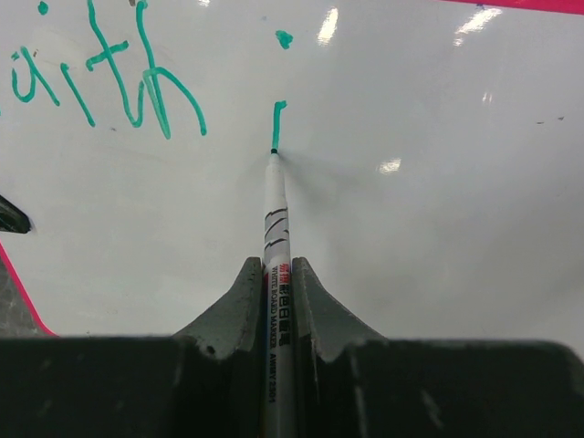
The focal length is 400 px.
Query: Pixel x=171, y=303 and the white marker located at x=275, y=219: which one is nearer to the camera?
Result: white marker located at x=275, y=219
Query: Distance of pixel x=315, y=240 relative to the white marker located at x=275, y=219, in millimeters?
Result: 64
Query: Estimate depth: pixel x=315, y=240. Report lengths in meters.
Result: 0.208
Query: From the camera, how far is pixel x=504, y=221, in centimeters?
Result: 17.7
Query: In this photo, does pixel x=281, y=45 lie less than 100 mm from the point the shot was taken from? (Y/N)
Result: N
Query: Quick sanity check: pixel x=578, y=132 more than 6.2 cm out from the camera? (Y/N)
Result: Y
